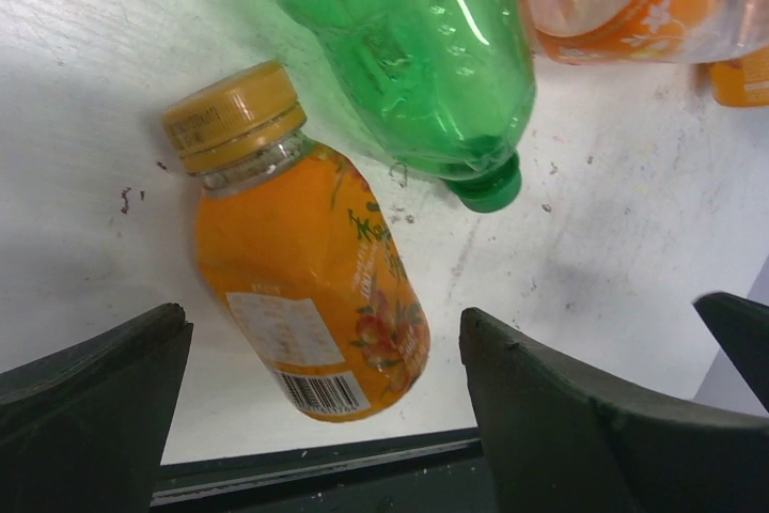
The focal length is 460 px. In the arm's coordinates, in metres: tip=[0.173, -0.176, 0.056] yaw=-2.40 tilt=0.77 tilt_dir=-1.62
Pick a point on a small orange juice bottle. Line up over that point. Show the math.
Small orange juice bottle: at (309, 278)
Spot straight below the gripper: (321, 314)
Error right in the picture: about -0.009 m
Error up in the picture: about 0.017 m
Picture right, in the arm's axes = (cos(yaw), sin(yaw)) = (cos(-2.40), sin(-2.40)) = (-0.737, -0.675)
Picture up, in the arm's axes = (-sin(yaw), cos(yaw)) = (0.675, -0.737)
Move = error right * picture right + error up * picture up = -0.009 * (-0.737, -0.675) + 0.017 * (0.675, -0.737) = (0.018, -0.006) m
New position = tip + move = (0.173, -0.176) + (0.018, -0.006) = (0.191, -0.182) m
Distance to move = sqrt(0.018^2 + (-0.006)^2) = 0.019 m
Already lined up (within 0.02 m)? 0.019 < 0.02, so yes
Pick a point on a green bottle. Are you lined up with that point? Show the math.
Green bottle: at (421, 75)
Spot straight below the gripper: (321, 314)
Error right in the picture: about 0.036 m
Error up in the picture: about 0.072 m
Picture right, in the arm's axes = (cos(yaw), sin(yaw)) = (cos(-2.40), sin(-2.40)) = (-0.737, -0.675)
Picture up, in the arm's axes = (-sin(yaw), cos(yaw)) = (0.675, -0.737)
Move = error right * picture right + error up * picture up = 0.036 * (-0.737, -0.675) + 0.072 * (0.675, -0.737) = (0.022, -0.077) m
New position = tip + move = (0.173, -0.176) + (0.022, -0.077) = (0.195, -0.253) m
Distance to move = sqrt(0.022^2 + (-0.077)^2) = 0.080 m
Lined up (within 0.02 m)? 0.080 >= 0.02, so no
